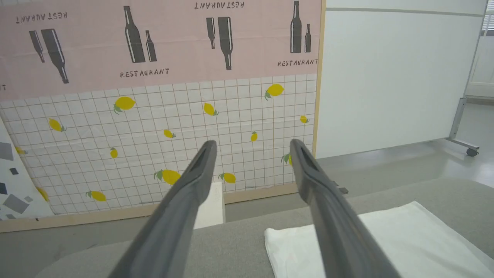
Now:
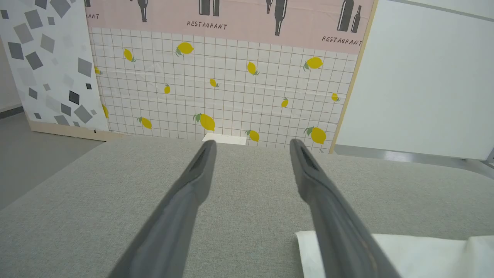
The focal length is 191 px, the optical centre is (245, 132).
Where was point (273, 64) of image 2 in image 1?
[232, 100]
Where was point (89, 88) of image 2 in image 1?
[15, 173]
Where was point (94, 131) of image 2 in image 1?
[36, 219]
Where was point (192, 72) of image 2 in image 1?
[139, 127]
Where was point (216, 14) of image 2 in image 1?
[153, 59]
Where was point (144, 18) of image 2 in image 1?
[64, 79]
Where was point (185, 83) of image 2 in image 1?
[134, 141]
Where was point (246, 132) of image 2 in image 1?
[219, 176]
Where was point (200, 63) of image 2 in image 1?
[148, 115]
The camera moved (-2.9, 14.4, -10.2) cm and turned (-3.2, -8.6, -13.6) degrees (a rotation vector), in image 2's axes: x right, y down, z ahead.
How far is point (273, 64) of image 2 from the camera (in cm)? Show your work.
Same point in image 1: (232, 100)
Lens distortion: small
With the camera's turn undone = (232, 100) rotated by (3.2, 8.6, 13.6) degrees = (270, 90)
Parallax in y = 90 - 64 = 26 px
Pixels from centre = 90 - 132 = -42 px
Depth = (focal length * move down - pixels from centre * move ahead) / parallax = (191 * 14.4 - (-42) * (-10.2)) / 26 = (2750.4 - 428.4) / 26 = 2322 / 26 = 89.3 cm
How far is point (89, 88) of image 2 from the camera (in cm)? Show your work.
Same point in image 1: (15, 173)
Lens distortion: too large to triangulate
Depth by eye: about 99.0 cm
